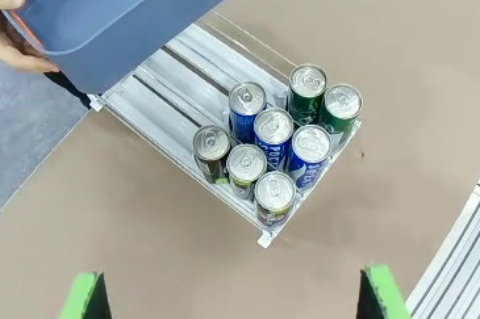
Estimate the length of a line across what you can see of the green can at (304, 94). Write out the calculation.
Real size ≈ 4.6 cm
Endpoints: (288, 93), (322, 96)
Size in pixels = √((322 − 288)² + (96 − 93)²) = 34 px
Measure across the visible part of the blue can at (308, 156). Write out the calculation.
Real size ≈ 4.7 cm
Endpoints: (291, 153), (327, 161)
Size in pixels = √((327 − 291)² + (161 − 153)²) = 37 px
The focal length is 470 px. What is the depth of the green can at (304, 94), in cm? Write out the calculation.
Distance = focal length × real size ÷ size in pixels = 470 × 4.6 ÷ 34 = 63.6 cm
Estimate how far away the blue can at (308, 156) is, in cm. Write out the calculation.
Distance = focal length × real size ÷ size in pixels = 470 × 4.7 ÷ 37 = 59.7 cm
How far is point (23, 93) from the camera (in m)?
1.81
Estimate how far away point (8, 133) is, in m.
1.75
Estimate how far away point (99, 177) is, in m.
0.74
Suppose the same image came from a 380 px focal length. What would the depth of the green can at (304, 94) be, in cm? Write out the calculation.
Distance = focal length × real size ÷ size in pixels = 380 × 4.6 ÷ 34 = 51.4 cm
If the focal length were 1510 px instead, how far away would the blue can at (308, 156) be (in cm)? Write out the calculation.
Distance = focal length × real size ÷ size in pixels = 1510 × 4.7 ÷ 37 = 191.8 cm
